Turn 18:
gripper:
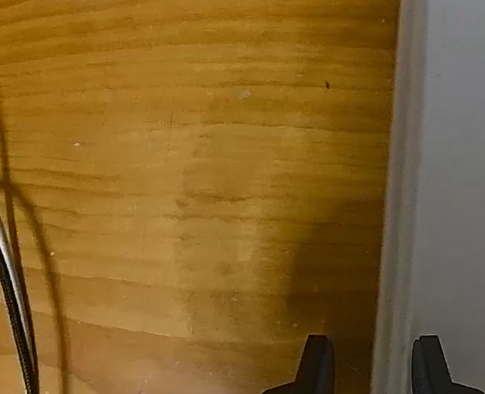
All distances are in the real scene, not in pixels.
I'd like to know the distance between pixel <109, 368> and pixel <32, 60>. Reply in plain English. Approximately 268 millimeters.
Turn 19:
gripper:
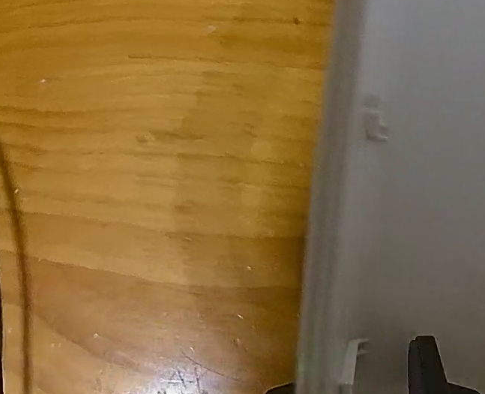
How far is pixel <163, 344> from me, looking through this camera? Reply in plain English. Maybe 303 millimeters.
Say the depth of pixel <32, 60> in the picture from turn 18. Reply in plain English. Looks like 377 millimeters.
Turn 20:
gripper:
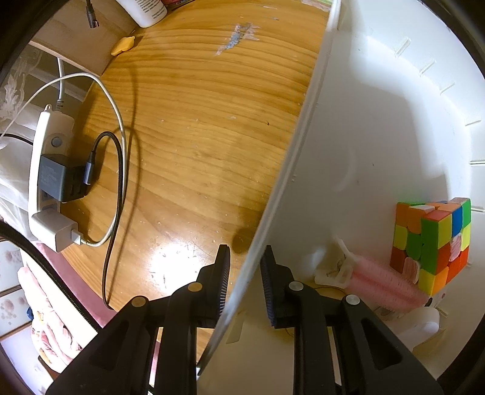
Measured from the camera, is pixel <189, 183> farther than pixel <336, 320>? Yes
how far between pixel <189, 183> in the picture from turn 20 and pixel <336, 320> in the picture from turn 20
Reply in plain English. roughly 119 millimeters
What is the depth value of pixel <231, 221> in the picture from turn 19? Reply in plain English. Roughly 292 millimeters from the viewpoint.
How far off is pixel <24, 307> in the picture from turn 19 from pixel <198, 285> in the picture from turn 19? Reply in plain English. Somewhere around 154 millimeters.
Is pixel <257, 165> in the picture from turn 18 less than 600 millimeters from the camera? Yes
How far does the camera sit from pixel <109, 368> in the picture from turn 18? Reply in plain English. Around 318 millimeters.
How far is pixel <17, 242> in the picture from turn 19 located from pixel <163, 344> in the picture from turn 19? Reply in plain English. approx 143 millimeters
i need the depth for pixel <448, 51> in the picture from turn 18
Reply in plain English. The depth is 290 millimeters.
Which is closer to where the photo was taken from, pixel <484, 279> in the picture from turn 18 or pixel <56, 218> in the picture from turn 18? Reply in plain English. It looks like pixel <484, 279> in the picture from turn 18 is nearer.
